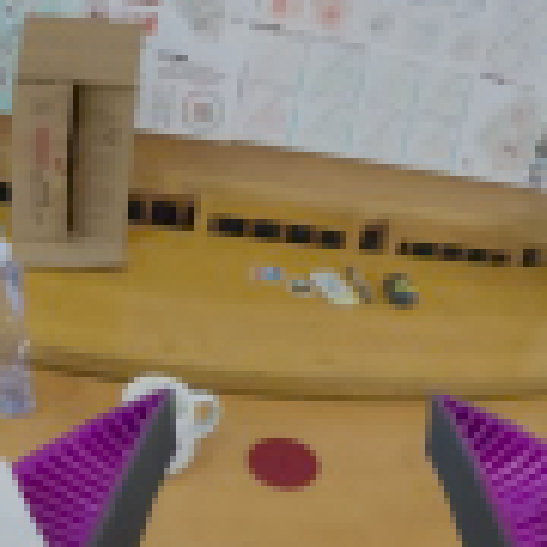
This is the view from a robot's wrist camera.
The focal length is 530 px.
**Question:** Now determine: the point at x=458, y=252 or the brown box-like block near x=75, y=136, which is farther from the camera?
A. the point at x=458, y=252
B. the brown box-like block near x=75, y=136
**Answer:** A

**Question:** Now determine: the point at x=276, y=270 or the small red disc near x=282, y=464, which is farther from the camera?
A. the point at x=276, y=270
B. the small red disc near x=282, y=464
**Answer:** A

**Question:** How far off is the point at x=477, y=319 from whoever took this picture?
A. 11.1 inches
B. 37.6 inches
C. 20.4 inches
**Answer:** B

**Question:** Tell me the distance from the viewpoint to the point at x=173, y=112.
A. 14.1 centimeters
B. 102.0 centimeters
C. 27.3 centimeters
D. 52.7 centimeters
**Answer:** B

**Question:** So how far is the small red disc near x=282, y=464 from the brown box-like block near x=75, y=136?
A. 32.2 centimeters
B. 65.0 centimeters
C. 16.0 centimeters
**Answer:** B

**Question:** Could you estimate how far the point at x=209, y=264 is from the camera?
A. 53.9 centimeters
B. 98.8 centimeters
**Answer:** B

